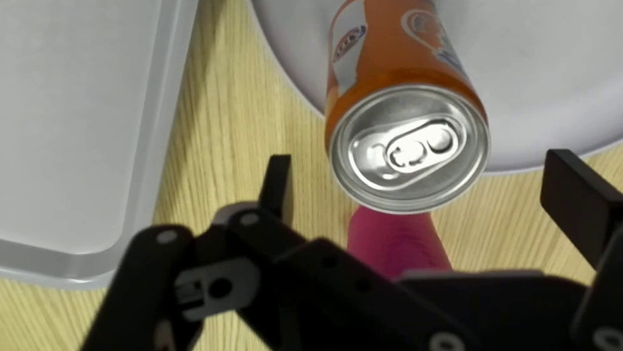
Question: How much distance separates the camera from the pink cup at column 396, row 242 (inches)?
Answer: 10.6 in

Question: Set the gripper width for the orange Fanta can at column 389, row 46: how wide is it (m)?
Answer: 0.053 m

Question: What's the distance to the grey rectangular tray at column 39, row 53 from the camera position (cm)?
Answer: 24.8 cm

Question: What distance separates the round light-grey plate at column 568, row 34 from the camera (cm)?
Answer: 24.4 cm

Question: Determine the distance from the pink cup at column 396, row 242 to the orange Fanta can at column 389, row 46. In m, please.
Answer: 0.141 m

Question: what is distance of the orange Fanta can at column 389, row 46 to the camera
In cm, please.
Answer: 17.0 cm

